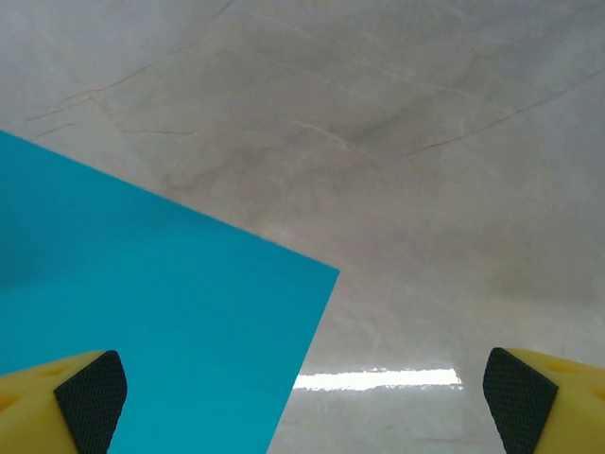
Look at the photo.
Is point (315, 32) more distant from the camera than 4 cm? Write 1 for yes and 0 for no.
1

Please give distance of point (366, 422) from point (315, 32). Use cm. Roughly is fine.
13

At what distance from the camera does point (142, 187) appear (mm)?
130

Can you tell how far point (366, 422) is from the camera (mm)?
129

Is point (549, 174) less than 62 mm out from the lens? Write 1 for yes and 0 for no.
0

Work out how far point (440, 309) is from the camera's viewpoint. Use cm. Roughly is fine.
12

